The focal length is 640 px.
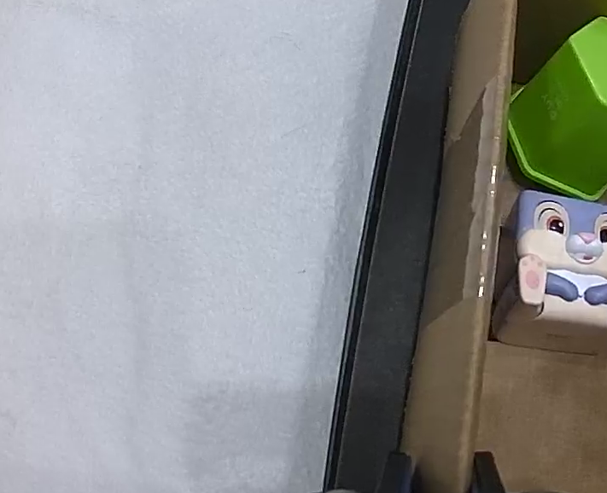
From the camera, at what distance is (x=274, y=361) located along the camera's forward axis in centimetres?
23.1

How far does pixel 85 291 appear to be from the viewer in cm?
24.3

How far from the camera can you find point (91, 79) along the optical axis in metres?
0.27

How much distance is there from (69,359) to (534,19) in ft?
0.70

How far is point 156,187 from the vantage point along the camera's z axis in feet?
0.83

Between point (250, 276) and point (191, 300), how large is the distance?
2.4 centimetres

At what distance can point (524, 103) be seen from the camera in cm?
21.6

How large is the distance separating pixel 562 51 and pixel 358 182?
9.4 centimetres

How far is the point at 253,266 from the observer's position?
242 mm

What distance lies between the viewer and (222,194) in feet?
0.83

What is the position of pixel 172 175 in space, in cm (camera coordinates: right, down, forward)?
(-5.4, -2.9, 25.6)

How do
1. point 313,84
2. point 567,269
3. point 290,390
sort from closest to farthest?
point 567,269 < point 290,390 < point 313,84

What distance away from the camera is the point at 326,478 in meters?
0.21

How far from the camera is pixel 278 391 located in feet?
0.75

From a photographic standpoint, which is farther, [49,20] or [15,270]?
[49,20]

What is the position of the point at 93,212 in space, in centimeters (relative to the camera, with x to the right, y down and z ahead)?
(-8.7, -1.5, 25.3)

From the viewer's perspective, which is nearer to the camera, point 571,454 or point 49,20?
point 571,454

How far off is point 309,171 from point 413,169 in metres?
0.04

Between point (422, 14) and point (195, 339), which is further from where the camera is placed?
point (422, 14)

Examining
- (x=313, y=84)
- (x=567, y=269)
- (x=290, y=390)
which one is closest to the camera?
(x=567, y=269)

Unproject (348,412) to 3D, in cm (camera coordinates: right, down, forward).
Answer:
(1.5, 5.9, 22.4)

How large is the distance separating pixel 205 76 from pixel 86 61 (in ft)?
0.20

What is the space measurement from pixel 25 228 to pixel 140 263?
5.7cm
